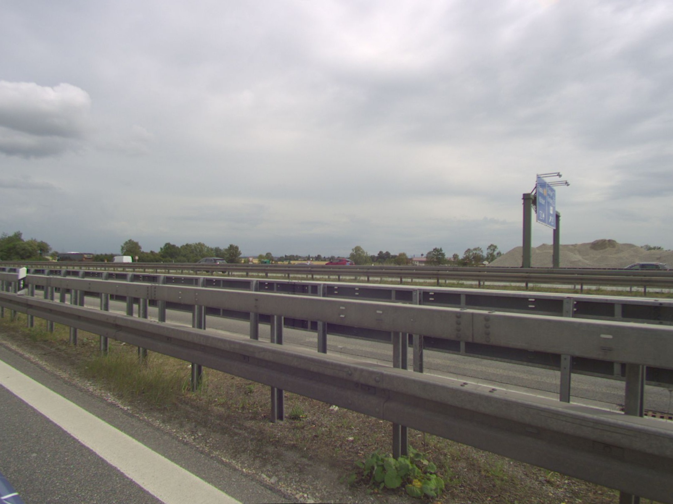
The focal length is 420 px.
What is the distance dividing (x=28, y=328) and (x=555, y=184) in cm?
4557

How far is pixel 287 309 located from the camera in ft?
38.6

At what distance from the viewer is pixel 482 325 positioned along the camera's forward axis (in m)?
9.21

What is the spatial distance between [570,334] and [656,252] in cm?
7826

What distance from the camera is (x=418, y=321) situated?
976 centimetres

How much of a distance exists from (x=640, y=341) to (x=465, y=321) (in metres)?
3.12

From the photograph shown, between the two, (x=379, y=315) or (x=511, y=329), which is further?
(x=379, y=315)

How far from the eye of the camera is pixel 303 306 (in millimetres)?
12671

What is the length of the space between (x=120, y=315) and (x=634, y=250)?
83362mm

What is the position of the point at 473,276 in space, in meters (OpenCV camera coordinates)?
(6.22, 1.12, 19.66)

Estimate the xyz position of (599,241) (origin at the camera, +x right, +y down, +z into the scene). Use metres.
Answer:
(46.47, -1.84, 77.86)

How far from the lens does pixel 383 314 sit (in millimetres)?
10847

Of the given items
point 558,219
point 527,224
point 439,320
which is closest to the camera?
point 439,320

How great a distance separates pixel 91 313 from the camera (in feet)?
36.2

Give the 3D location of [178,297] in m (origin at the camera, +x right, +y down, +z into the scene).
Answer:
(-5.85, 1.66, 15.22)

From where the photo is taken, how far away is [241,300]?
46.5 feet

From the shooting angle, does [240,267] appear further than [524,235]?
No

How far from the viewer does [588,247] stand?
258ft

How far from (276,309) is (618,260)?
240ft

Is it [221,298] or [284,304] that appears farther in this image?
[221,298]

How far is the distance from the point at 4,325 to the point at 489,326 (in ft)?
34.9

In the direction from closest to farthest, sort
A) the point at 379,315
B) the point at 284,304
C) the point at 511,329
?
the point at 511,329, the point at 379,315, the point at 284,304

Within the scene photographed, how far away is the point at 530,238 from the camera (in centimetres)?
3634
